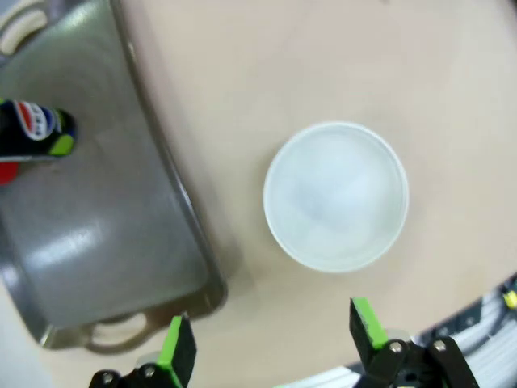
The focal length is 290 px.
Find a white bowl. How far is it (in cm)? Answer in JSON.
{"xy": [336, 191], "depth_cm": 25.9}
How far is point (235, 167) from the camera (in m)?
0.26
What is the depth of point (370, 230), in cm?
25.3
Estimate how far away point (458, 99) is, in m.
0.24
